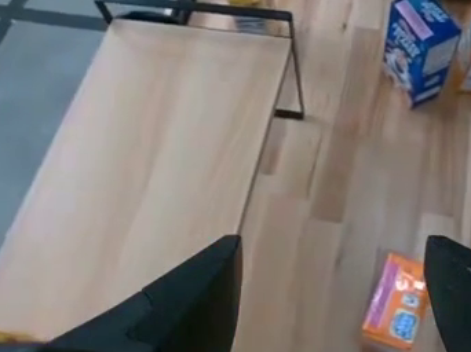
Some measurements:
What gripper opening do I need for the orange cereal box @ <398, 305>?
4.0 cm.
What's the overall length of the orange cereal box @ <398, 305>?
7.3 cm.
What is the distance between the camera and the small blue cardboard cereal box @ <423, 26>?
46.2 cm.
